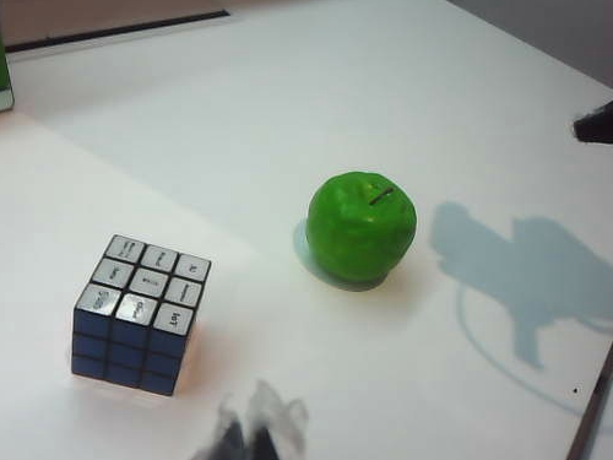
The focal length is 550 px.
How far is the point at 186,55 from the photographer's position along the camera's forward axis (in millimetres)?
610

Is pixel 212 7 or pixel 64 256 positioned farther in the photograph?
pixel 212 7

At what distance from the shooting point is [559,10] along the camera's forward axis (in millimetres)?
975

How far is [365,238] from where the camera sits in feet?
1.250

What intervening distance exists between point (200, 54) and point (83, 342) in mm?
420

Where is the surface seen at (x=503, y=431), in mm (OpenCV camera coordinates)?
(128, 131, 367)

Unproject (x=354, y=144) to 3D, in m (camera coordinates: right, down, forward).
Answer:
(0.050, -0.090, 0.579)

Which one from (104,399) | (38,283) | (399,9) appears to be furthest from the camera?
(399,9)

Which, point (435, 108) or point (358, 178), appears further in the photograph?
point (435, 108)

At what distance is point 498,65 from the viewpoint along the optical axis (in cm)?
88.2

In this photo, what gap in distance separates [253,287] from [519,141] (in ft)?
1.492

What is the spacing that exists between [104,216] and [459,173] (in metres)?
0.369

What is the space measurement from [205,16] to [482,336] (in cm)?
51.5

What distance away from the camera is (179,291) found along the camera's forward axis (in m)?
0.296

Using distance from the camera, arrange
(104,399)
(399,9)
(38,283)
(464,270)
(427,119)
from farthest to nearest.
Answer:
(399,9) > (427,119) > (464,270) > (38,283) > (104,399)

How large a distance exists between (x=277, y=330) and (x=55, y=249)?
156mm

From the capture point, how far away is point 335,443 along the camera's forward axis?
12.76 inches

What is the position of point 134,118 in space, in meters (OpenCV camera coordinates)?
(-0.155, -0.100, 0.498)

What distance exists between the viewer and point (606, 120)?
0.321m

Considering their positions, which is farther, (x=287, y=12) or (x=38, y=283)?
(x=287, y=12)

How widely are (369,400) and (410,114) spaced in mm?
404

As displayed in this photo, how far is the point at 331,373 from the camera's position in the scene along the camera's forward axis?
360 millimetres

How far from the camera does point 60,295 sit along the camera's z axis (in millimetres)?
343
